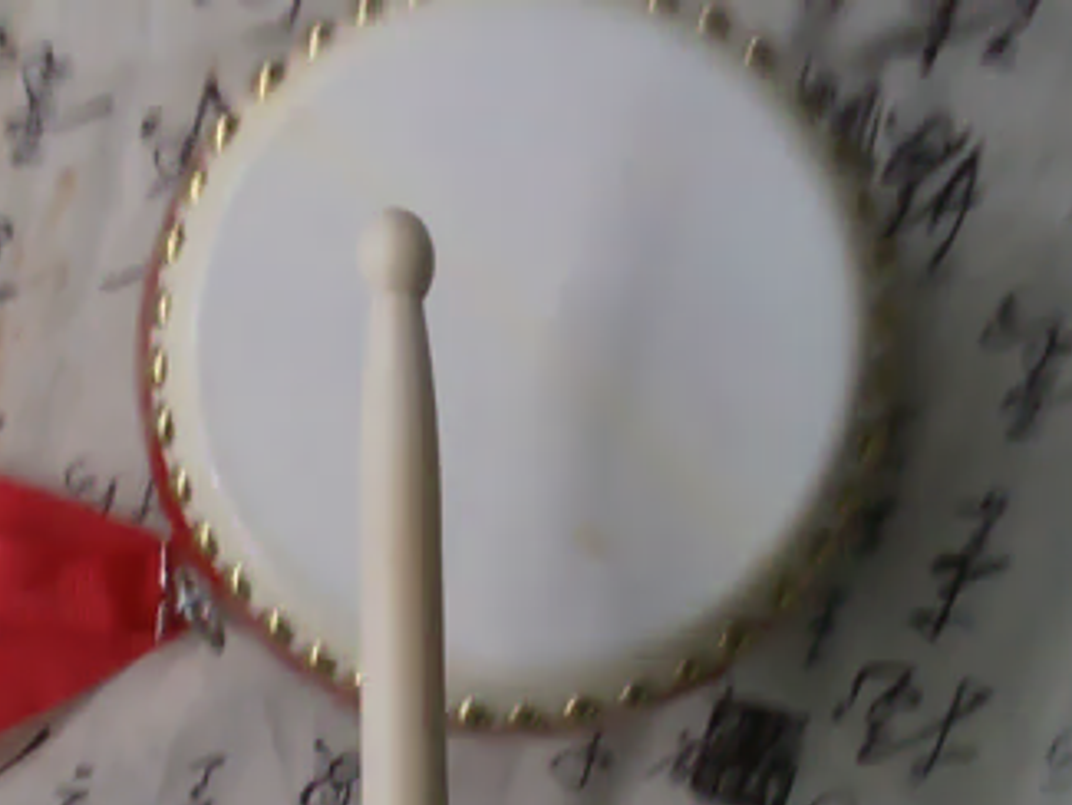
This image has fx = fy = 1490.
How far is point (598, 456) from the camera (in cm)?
32.0
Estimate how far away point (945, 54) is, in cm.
42.0
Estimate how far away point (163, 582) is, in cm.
42.7
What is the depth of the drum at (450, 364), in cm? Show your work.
Real size ≈ 16.0 cm
Endpoints: (146, 364), (882, 364)
Size in the image = 882 - 146 = 736 px
Distance from the camera = focal length * real size / size in the image = 1490 * 16.0 / 736 = 32.4 cm
